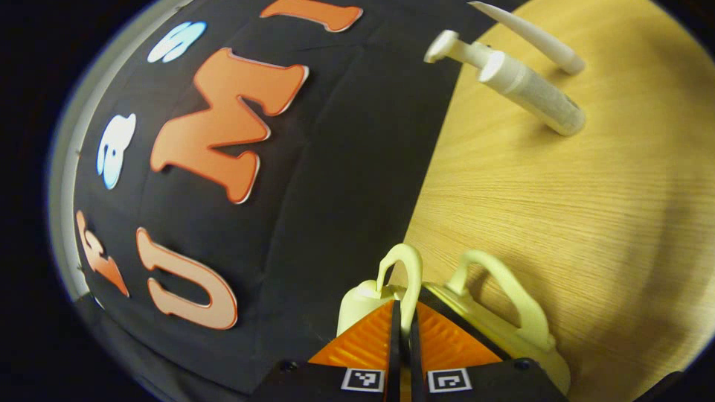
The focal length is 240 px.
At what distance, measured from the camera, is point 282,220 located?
1.643ft

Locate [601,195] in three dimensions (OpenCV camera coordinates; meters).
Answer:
(0.207, -0.007, 0.121)

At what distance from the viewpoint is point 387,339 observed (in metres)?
0.092

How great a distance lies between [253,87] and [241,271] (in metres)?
0.478

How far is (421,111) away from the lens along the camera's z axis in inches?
20.06

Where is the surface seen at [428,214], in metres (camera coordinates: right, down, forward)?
(0.147, 0.033, 0.474)

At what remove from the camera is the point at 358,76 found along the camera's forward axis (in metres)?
0.475

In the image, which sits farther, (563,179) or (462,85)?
(462,85)

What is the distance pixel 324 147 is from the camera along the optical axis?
0.494m

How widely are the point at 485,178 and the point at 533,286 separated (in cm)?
20.6

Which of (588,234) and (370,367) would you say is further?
(588,234)

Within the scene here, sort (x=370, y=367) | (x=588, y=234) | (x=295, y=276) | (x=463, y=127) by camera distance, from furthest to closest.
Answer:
(x=295, y=276), (x=463, y=127), (x=588, y=234), (x=370, y=367)

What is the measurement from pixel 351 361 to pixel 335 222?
447 millimetres

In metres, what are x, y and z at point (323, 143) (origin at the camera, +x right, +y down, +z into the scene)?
(-0.077, -0.139, 0.492)

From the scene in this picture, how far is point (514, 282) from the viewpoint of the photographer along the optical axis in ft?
0.446

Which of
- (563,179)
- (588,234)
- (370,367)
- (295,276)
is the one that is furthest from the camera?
(295,276)

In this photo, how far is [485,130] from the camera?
0.350 m

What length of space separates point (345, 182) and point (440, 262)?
27.6 cm

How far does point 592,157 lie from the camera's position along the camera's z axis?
135 millimetres

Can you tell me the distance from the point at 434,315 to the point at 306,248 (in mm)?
436

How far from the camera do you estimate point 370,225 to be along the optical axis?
53.5 cm

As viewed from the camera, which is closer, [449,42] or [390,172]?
[449,42]

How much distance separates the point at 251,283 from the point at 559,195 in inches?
24.39
